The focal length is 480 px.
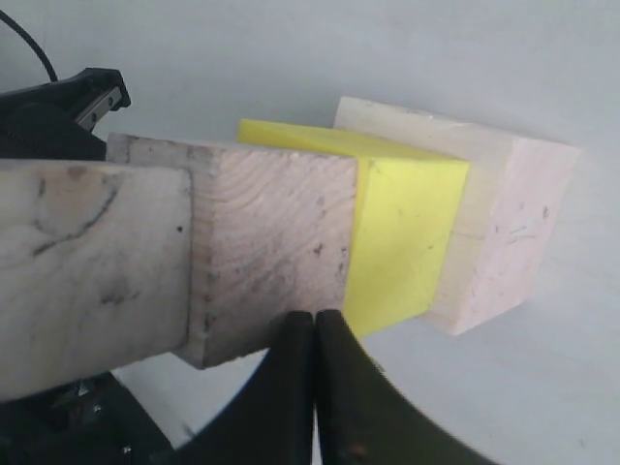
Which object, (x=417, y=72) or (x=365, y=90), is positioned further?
(x=365, y=90)

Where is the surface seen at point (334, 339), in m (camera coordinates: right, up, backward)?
(0.005, -0.026, -0.099)

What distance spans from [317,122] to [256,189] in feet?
0.752

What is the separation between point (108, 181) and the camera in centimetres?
8.6

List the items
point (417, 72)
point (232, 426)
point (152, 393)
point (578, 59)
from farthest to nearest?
point (152, 393) → point (417, 72) → point (578, 59) → point (232, 426)

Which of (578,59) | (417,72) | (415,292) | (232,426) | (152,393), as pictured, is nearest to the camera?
(232,426)

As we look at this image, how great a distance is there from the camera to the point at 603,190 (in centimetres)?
21.4

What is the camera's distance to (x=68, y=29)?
612 millimetres

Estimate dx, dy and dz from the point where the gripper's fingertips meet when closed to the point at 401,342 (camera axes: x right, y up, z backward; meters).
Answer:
(0.055, -0.044, -0.172)

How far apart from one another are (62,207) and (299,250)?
5.7 cm

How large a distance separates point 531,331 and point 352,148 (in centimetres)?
15.8

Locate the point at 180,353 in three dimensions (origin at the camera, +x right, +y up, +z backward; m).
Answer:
(-0.029, -0.032, -0.110)

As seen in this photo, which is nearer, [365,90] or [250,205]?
[250,205]

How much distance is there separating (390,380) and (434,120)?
18.2cm

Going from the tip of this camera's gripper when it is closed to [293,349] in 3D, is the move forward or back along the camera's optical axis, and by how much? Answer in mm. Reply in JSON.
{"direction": "back", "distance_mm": 25}

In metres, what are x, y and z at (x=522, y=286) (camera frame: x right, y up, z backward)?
(0.100, -0.034, -0.225)

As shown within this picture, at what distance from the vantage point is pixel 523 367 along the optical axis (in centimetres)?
24.3

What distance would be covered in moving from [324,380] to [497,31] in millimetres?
215

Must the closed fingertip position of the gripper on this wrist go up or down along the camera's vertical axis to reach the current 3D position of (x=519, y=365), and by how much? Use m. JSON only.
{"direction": "down", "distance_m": 0.043}

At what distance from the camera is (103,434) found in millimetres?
511

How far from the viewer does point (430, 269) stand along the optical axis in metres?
0.175

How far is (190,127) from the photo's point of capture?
1.431 ft

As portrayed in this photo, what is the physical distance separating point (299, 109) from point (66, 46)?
43.9cm

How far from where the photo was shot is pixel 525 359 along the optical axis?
242 mm

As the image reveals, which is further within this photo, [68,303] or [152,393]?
[152,393]

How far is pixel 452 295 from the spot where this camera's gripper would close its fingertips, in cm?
8.0

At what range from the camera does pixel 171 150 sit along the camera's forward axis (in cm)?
10.5
